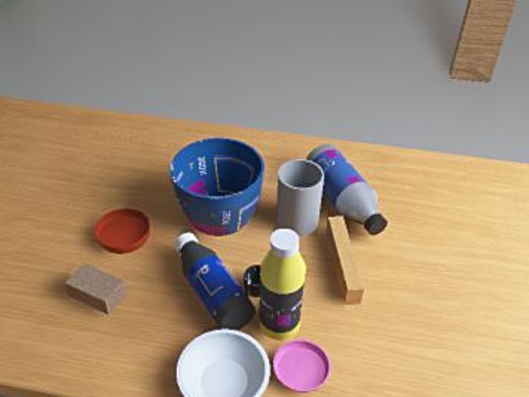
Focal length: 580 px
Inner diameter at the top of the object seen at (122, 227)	7.3 centimetres
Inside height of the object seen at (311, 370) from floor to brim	0.9 centimetres
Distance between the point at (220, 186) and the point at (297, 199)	15.3 centimetres
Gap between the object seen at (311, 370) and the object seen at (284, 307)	1.1 centimetres
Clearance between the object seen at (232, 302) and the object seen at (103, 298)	7.3 centimetres
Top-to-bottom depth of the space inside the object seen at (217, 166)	8.7 centimetres
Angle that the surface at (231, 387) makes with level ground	0°
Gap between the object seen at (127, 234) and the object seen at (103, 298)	4.3 centimetres
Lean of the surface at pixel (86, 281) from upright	89°
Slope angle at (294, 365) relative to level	0°
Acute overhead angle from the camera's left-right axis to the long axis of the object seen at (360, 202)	65°
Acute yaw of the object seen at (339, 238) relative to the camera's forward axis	7°
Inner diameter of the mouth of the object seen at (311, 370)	6.2 centimetres
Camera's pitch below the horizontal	43°
